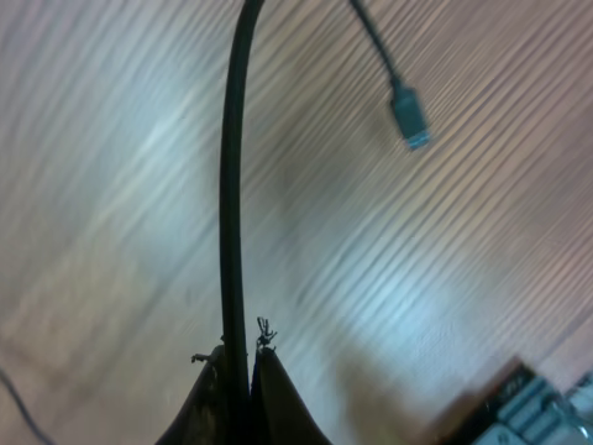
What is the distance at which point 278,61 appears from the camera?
28.3 cm

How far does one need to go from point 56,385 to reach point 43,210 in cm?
14.5

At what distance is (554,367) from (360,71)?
1.023ft

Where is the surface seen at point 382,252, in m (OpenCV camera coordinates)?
(0.067, 0.024, 0.330)

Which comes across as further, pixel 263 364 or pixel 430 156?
pixel 430 156

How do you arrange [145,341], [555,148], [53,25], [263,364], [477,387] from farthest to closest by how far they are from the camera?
[477,387], [555,148], [145,341], [53,25], [263,364]

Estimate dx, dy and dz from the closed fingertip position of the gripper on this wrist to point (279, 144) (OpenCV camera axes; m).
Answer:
(-0.002, -0.092, 0.202)

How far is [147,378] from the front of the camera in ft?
1.048

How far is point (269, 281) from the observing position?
1.045 ft

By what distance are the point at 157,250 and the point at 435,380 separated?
264mm

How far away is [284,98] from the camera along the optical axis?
0.951 feet

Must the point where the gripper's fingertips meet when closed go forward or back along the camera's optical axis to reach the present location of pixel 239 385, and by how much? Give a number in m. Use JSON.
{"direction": "back", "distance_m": 0.022}

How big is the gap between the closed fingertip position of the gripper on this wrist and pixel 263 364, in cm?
1.4

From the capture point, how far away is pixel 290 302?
1.068ft

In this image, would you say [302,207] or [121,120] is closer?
[121,120]

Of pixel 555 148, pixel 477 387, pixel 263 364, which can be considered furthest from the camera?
pixel 477 387

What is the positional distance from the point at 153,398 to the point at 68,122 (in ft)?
0.753

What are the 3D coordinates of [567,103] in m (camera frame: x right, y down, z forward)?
(0.206, -0.091, 0.328)

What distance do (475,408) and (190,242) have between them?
29.5 cm

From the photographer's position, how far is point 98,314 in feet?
0.985

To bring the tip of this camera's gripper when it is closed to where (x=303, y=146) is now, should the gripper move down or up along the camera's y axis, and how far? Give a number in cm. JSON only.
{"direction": "up", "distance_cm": 9.1}

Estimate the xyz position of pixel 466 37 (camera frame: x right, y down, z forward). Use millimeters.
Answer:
(122, -134, 303)

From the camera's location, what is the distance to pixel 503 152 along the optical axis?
32.8 centimetres

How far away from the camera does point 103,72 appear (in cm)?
26.4

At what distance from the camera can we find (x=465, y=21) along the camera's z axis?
30.0 cm

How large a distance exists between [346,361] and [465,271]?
123 mm
